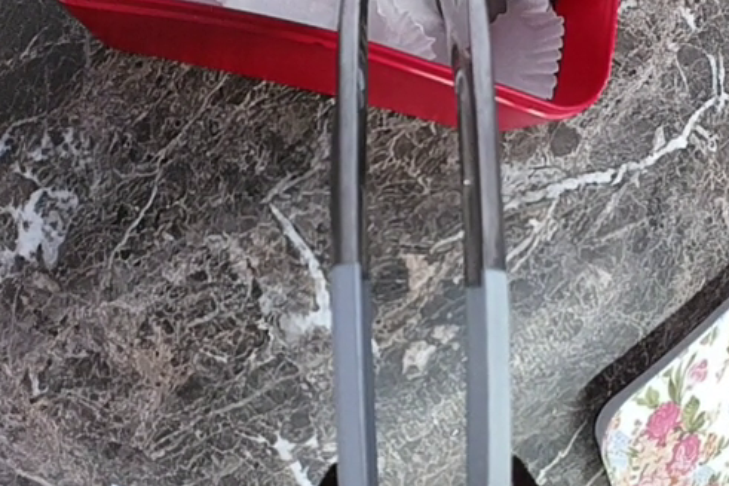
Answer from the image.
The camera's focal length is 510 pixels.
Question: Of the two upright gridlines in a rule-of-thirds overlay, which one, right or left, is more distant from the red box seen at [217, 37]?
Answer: right

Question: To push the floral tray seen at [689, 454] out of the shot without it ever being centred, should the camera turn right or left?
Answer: left

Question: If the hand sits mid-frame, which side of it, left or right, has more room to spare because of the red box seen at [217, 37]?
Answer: right

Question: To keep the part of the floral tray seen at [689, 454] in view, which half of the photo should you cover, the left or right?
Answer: left

